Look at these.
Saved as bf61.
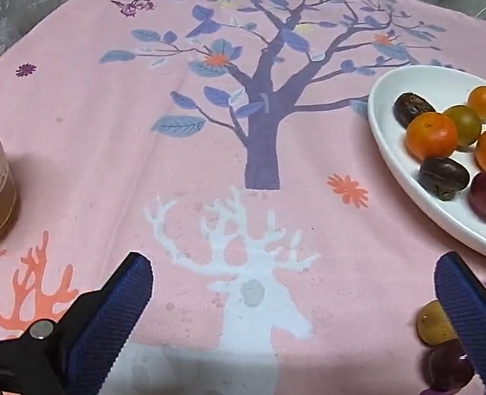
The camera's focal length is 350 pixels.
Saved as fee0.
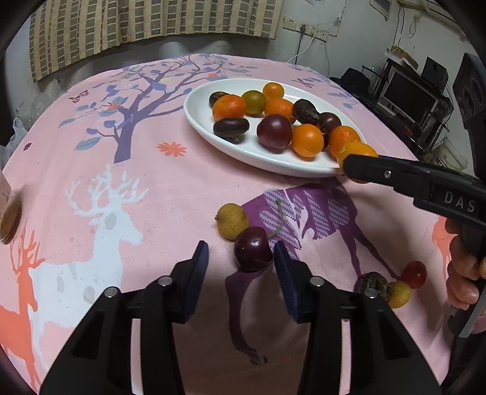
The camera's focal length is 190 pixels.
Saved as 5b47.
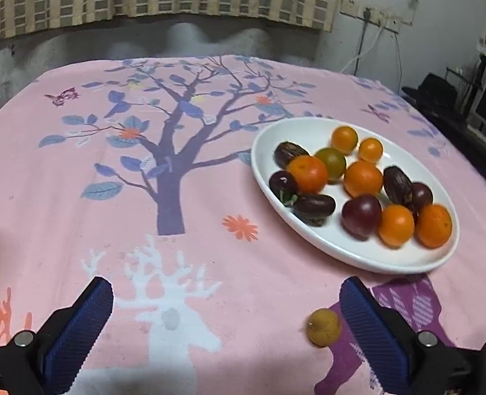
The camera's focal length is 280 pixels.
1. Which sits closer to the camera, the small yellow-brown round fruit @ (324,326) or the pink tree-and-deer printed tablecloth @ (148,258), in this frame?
small yellow-brown round fruit
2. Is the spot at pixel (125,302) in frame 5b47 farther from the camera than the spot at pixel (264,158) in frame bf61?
No.
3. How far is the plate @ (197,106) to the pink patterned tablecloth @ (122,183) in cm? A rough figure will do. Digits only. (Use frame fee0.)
14
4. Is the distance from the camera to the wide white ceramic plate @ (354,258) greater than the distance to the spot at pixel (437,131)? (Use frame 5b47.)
No.
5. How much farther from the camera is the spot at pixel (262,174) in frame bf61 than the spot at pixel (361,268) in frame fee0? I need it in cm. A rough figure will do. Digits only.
11
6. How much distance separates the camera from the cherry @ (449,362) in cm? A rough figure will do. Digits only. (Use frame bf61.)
14
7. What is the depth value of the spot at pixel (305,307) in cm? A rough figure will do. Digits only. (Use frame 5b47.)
20
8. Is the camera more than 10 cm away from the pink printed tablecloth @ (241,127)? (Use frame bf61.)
Yes.
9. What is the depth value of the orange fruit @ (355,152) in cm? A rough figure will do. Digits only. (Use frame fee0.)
12
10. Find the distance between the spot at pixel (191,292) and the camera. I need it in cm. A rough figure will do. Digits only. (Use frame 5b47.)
19
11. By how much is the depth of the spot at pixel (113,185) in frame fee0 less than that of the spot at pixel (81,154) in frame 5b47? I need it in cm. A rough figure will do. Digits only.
14
